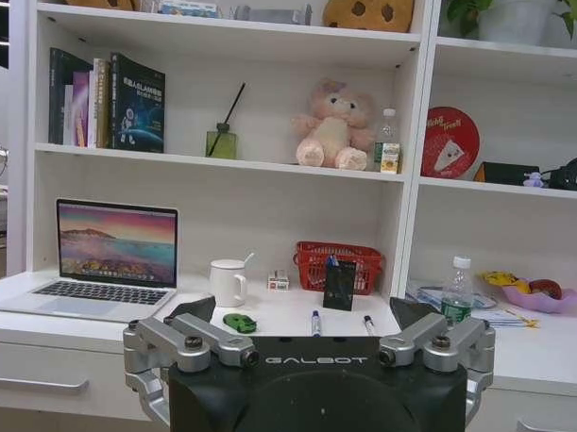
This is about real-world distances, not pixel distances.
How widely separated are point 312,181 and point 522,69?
66.1 cm

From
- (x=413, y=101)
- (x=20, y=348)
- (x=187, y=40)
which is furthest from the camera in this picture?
(x=187, y=40)

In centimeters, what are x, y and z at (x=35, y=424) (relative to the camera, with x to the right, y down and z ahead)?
(-74.6, 61.7, 106.8)

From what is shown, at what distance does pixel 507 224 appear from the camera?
1.179 meters

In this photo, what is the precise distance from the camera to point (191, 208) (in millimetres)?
1189

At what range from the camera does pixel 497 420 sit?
0.646 meters

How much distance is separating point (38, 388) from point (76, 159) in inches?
28.17

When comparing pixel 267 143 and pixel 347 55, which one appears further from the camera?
pixel 267 143

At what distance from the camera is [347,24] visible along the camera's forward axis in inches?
40.14

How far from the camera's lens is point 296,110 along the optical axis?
115.2cm

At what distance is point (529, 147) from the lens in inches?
45.35

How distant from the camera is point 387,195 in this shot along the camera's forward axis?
1.095m

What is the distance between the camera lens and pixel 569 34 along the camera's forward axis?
1036 mm

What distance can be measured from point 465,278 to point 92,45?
120.5 cm

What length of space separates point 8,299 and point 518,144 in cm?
141.2

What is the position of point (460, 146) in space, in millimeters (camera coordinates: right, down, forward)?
(504, -204, 1083)

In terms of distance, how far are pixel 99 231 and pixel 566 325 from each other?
3.885 feet

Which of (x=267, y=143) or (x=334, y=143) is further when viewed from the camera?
(x=267, y=143)

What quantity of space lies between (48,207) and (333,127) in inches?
32.57

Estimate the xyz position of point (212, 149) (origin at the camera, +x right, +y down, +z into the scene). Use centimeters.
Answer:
(-23.2, -20.4, 113.4)

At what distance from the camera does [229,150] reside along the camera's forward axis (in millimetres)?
1131

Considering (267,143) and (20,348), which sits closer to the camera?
(20,348)

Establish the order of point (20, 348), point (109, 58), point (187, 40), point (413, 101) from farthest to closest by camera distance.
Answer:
point (109, 58) > point (187, 40) > point (413, 101) > point (20, 348)
